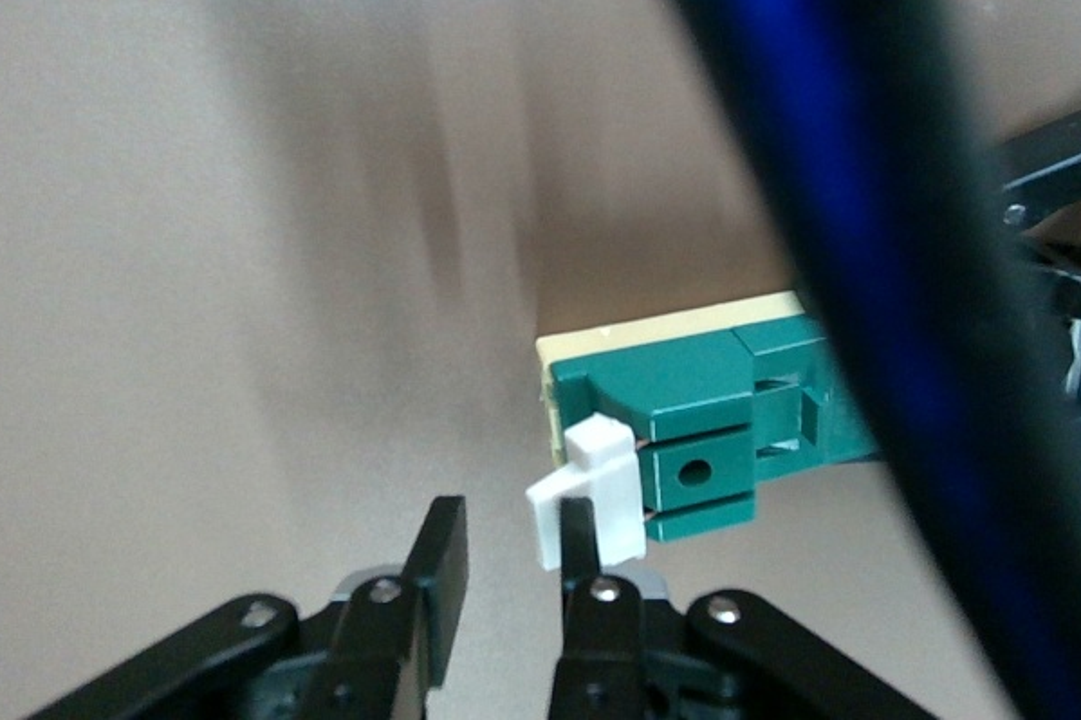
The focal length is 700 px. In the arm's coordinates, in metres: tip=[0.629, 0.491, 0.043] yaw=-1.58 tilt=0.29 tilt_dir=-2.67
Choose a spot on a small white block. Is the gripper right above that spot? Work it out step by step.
Small white block: pixel (601, 471)
Where the gripper would land: (495, 427)
Error right in the image ≈ 0.022 m
Error up in the image ≈ 0.018 m (as if seen from straight overhead; perspective puts the point's pixel below the landing spot)
Image right, in the arm's axes = (cos(yaw), sin(yaw)) = (cos(-1.58), sin(-1.58)) = (-0.009, -1.000)
Image up, in the arm's axes = (-sin(yaw), cos(yaw)) = (1.000, -0.009)
Move = error right * image right + error up * image up = 0.022 * (-0.009, -1.000) + 0.018 * (1.000, -0.009) = (0.018, -0.022) m
Target = tip + move = (0.629, 0.491) + (0.018, -0.022) = (0.647, 0.469) m
Distance to move = sqrt(0.018^2 + (-0.022)^2) = 0.028 m
Lined up (within 0.02 m)? 0.028 >= 0.02, so no
